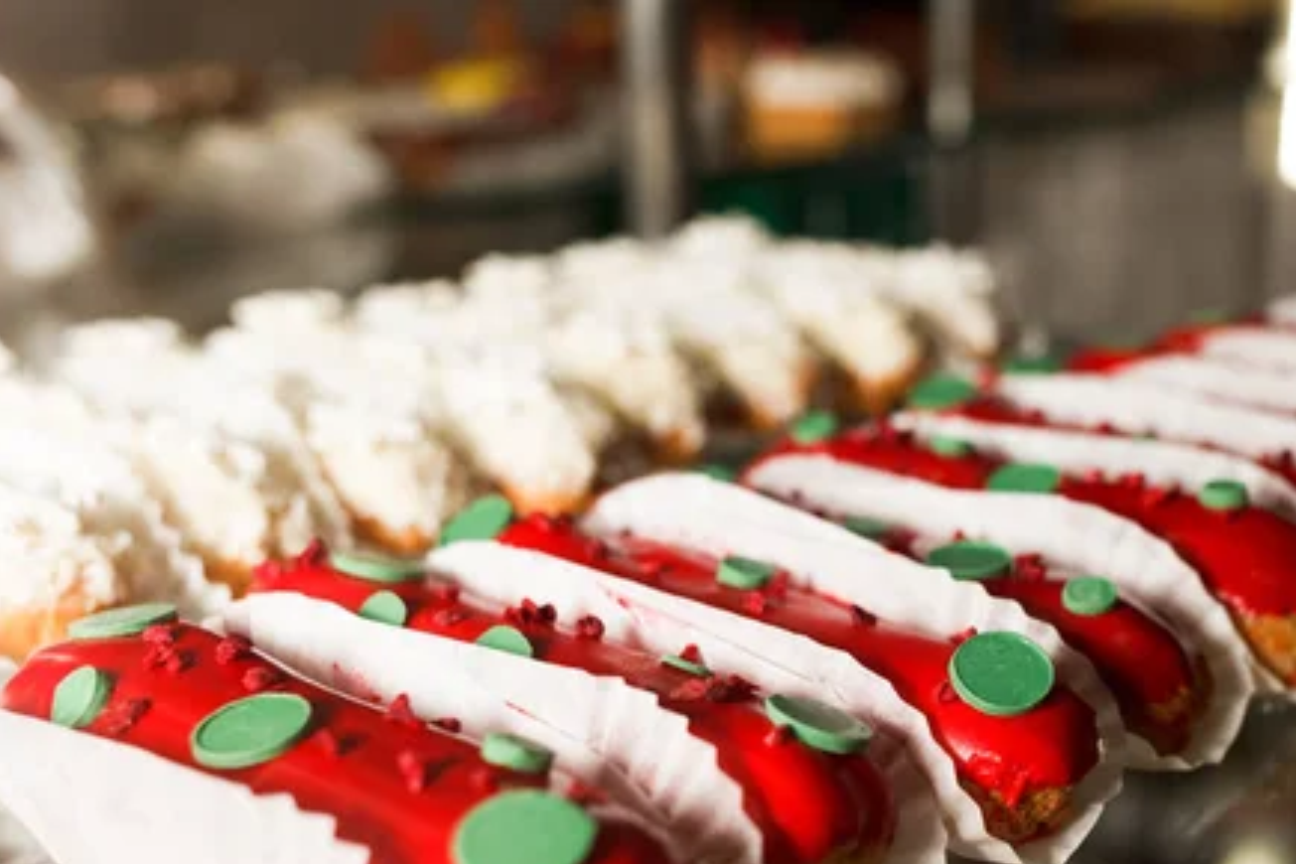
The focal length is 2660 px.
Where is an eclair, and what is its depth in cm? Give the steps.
Location: (922, 668)
Edges: (463, 513), (1118, 764)
Size in the image = sqrt((1118 - 463)^2 + (764 - 513)^2) = 701 px
True size ≈ 11.7 cm
Distance from the camera = focal length * true size / size in the image = 2660 * 11.7 / 701 = 44.4 cm
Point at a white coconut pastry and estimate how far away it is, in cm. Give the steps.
Location: (519, 427)
Edges: (442, 361), (588, 490)
Size in the image = sqrt((588 - 442)^2 + (490 - 361)^2) = 195 px
True size ≈ 4.1 cm
Distance from the camera = focal length * true size / size in the image = 2660 * 4.1 / 195 = 55.9 cm
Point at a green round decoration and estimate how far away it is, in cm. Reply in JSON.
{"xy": [519, 844], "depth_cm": 37.7}
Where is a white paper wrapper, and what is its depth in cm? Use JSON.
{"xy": [582, 749], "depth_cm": 41.9}
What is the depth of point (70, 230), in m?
0.735
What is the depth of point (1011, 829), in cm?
43.9
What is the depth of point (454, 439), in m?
0.560
